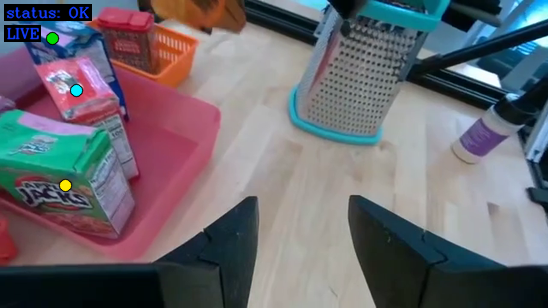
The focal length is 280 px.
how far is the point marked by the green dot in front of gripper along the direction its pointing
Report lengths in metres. 0.183
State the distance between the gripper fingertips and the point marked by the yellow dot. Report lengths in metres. 0.193
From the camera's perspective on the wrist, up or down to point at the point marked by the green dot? up
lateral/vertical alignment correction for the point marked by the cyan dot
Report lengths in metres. left 0.172 / up 0.030
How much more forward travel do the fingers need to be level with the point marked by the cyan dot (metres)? 0.130
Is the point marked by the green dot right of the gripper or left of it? left
